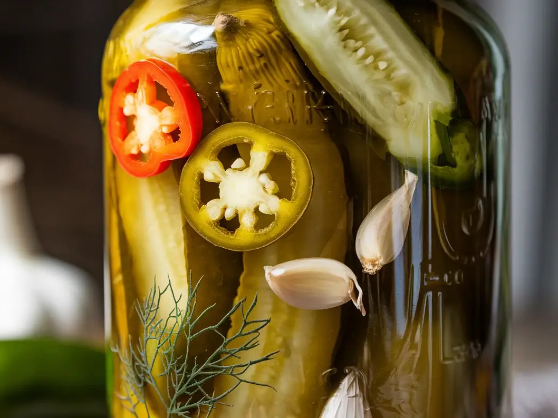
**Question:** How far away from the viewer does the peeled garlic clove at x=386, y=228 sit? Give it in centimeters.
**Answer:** The camera is 22.9 cm from the peeled garlic clove at x=386, y=228.

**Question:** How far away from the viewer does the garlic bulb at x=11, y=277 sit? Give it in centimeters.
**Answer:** The camera is 38.6 cm from the garlic bulb at x=11, y=277.

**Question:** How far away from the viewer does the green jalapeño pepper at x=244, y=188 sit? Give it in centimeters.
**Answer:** The camera is 22.7 cm from the green jalapeño pepper at x=244, y=188.

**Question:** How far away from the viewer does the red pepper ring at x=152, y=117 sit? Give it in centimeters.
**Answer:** The camera is 23.9 cm from the red pepper ring at x=152, y=117.

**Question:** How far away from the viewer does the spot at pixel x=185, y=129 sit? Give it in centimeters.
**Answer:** The camera is 23.2 cm from the spot at pixel x=185, y=129.

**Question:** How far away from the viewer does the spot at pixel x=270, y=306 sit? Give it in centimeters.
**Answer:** The camera is 22.9 cm from the spot at pixel x=270, y=306.

